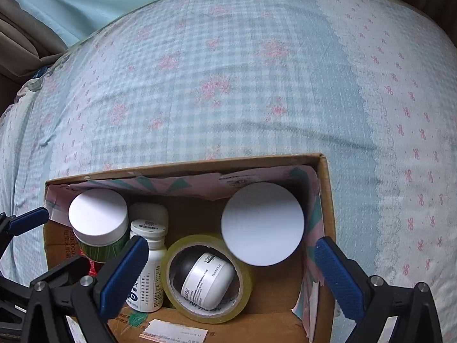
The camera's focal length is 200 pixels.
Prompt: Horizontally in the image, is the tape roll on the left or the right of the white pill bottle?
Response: Right

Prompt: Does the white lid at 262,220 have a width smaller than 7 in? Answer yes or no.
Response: Yes

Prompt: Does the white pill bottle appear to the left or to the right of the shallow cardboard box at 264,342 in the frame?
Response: Left

